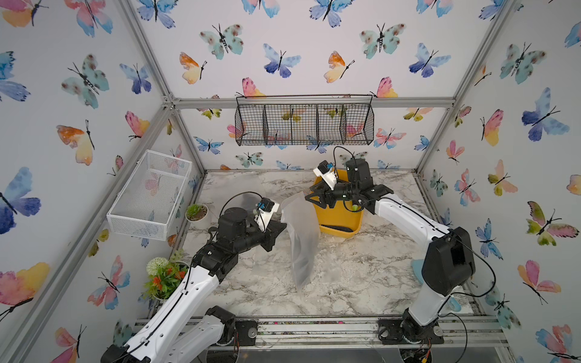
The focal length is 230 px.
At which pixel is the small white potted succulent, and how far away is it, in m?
(195, 214), 0.947 m
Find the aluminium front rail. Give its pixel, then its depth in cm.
(353, 333), 76.4 cm
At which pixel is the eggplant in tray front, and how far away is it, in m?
(342, 229), 0.961 m
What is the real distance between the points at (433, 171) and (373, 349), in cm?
86.5
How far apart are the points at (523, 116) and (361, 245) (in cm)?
66.9
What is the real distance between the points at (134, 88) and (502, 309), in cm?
145.0
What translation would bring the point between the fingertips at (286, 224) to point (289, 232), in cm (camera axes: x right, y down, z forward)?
1.1, 2.5, 0.1
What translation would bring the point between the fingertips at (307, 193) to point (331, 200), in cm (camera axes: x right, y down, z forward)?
7.5, 2.2, -7.4
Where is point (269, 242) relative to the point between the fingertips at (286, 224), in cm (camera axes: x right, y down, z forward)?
-4.0, 3.7, -9.6
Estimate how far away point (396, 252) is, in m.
0.940
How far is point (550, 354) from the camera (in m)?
0.605
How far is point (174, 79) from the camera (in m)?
0.898
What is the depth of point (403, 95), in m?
0.953
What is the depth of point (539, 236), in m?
0.634
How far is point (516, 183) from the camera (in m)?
0.722
